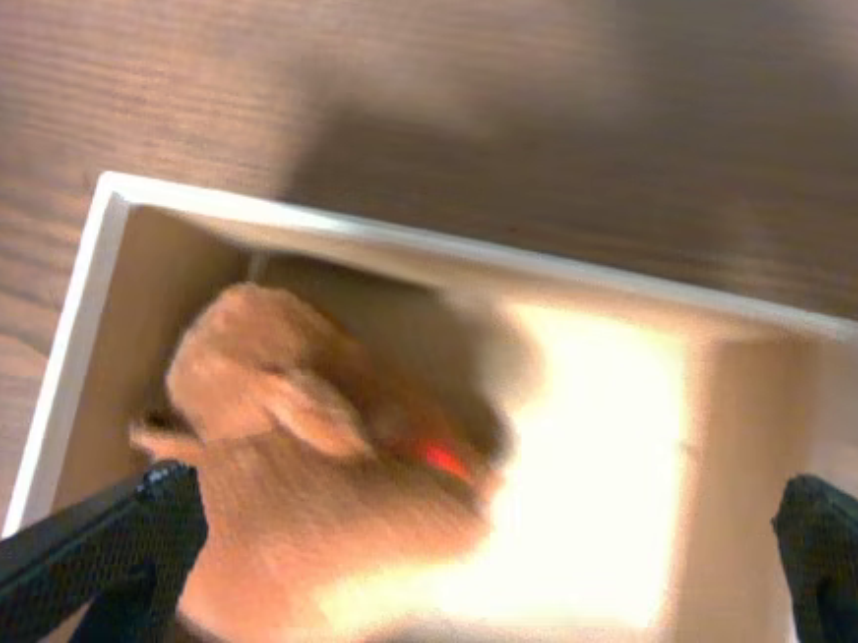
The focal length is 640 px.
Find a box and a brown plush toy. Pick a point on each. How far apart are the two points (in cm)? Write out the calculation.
Box: at (679, 394), depth ≈ 24.5 cm
Brown plush toy: at (343, 474), depth ≈ 17.1 cm
Gap across the image ≈ 11.3 cm
Depth gap = 24.5 - 17.1 = 7.4 cm
Total distance = √(gap across the image² + depth gap²) = √(11.3² + 7.4²) = 13.5 cm
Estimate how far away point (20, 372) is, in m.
0.242
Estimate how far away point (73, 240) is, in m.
0.248
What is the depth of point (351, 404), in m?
0.183
